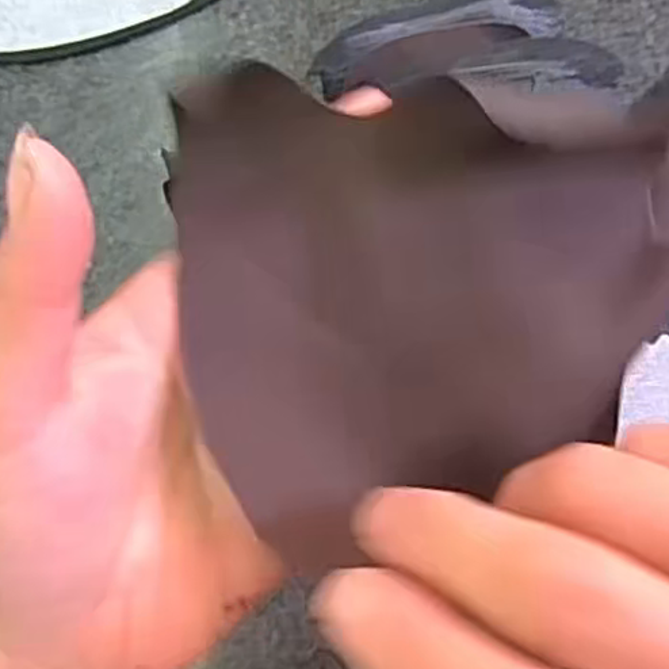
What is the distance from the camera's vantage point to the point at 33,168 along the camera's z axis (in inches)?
6.36

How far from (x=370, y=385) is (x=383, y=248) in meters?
0.04

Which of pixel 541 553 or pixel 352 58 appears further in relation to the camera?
pixel 352 58

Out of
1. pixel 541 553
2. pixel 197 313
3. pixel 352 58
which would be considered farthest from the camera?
pixel 352 58

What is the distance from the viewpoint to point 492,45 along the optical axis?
28.4 centimetres

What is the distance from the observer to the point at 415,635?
16.8 cm

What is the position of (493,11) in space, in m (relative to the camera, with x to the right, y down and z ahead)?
(0.053, -0.108, 0.287)

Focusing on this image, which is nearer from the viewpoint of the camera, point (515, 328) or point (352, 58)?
point (515, 328)

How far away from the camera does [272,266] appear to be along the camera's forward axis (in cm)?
22.6

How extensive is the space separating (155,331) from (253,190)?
44mm

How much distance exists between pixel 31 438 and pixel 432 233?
112 millimetres

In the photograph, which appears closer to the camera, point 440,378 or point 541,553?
point 541,553

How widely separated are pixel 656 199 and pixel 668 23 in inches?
3.52

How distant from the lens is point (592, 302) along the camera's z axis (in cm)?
23.2

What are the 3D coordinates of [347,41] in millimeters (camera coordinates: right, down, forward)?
(4, -97, 284)

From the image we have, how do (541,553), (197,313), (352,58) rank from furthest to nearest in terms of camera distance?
(352,58)
(197,313)
(541,553)

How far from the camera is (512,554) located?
0.16 meters

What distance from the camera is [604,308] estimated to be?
0.762ft

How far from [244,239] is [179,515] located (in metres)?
0.07

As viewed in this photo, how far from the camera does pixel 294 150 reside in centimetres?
22.5

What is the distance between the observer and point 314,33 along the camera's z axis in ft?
0.98

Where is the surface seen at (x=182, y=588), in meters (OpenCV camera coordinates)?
(-0.037, 0.061, 0.219)
